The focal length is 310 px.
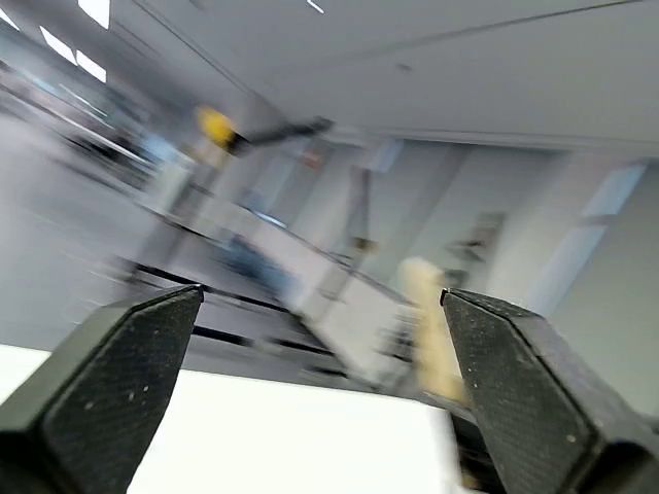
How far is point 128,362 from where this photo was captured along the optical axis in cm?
6.4

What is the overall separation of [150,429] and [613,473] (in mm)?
90

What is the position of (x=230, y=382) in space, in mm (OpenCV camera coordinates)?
(-163, 186, 515)

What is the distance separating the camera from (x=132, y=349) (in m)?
0.07

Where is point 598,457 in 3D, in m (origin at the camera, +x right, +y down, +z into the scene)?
(0.040, 0.028, 0.046)

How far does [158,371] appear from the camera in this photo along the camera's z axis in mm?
76

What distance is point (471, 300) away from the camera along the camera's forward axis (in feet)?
0.28

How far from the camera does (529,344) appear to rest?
63 mm

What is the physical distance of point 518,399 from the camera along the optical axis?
0.210 feet

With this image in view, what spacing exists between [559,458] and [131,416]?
0.08 metres

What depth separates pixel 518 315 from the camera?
0.07 meters

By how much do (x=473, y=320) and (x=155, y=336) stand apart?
0.08 m

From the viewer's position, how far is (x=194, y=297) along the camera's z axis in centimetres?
9.4

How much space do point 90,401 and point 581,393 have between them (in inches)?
3.31

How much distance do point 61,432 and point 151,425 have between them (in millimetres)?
31

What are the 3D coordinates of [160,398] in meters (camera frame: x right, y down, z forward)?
(-0.042, 0.032, 0.078)

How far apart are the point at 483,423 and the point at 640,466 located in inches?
1.38

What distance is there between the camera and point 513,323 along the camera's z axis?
6.8 cm
